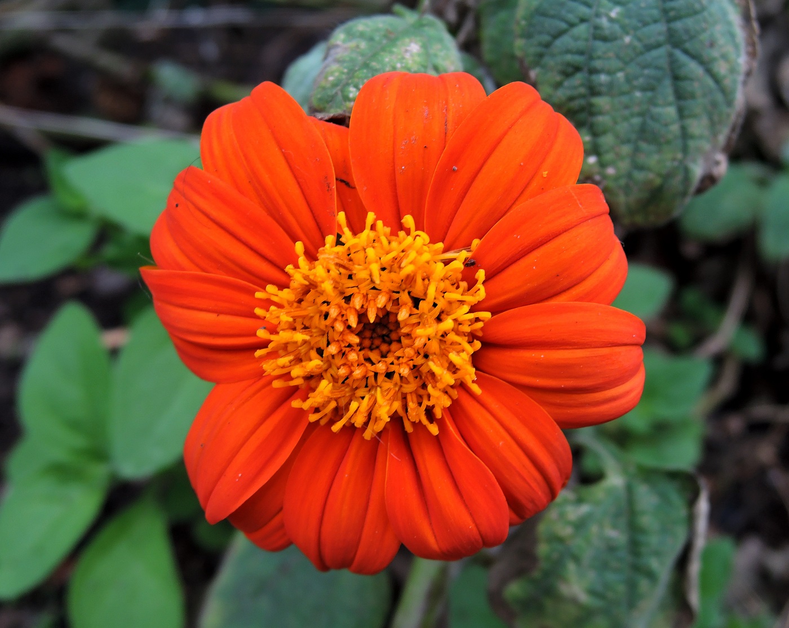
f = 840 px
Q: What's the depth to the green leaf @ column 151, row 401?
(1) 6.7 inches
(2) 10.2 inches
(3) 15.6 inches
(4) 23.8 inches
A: (1) 6.7 inches
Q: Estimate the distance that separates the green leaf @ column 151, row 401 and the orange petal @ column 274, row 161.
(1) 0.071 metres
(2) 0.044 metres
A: (1) 0.071 metres
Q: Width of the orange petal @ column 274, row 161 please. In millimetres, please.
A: 14 millimetres
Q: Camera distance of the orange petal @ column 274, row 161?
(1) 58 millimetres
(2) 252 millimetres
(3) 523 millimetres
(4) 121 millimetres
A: (4) 121 millimetres
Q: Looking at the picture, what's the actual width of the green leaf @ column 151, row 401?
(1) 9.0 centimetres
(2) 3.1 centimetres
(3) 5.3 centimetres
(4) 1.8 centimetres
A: (4) 1.8 centimetres
